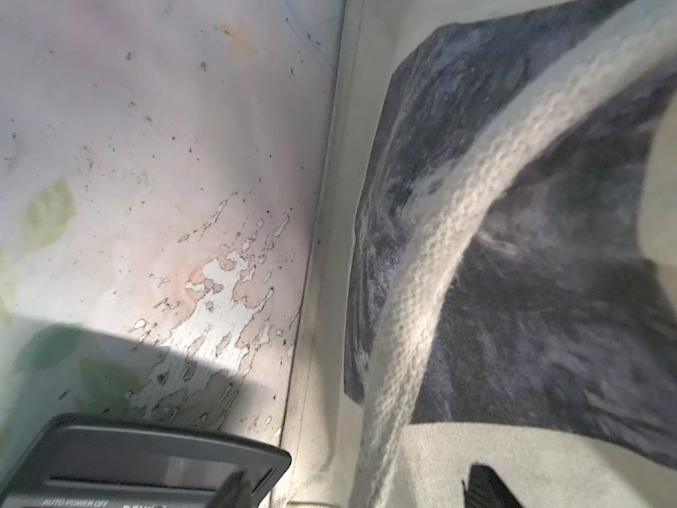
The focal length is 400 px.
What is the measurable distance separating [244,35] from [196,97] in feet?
0.166

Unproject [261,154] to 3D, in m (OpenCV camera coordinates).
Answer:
(-0.048, -0.058, 0.256)

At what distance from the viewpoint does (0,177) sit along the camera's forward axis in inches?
6.84

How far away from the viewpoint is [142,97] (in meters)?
0.209

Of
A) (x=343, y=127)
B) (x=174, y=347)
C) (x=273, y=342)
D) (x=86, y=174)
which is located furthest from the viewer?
(x=343, y=127)

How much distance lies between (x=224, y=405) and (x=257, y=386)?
2.3 centimetres

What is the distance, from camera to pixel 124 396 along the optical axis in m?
0.206

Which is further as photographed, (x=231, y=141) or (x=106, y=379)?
(x=231, y=141)

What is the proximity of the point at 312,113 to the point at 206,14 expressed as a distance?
3.28 inches

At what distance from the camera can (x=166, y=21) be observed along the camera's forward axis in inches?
8.49

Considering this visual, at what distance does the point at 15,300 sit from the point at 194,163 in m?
0.099

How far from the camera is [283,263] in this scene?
0.886 feet

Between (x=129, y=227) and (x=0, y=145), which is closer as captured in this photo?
(x=0, y=145)

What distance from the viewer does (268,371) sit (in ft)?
0.867

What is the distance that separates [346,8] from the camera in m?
0.299

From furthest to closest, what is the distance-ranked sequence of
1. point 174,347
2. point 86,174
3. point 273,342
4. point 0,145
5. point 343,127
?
point 343,127, point 273,342, point 174,347, point 86,174, point 0,145

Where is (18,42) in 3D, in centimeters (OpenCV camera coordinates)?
(-13.4, -8.3, 17.6)

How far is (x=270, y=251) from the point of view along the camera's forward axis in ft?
0.861

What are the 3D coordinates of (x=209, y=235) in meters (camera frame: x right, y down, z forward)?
(-0.073, -0.009, 0.235)

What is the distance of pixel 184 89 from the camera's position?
8.78 inches

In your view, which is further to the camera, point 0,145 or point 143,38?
point 143,38

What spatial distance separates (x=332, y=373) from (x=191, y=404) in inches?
3.61

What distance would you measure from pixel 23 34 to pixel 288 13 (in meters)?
0.146
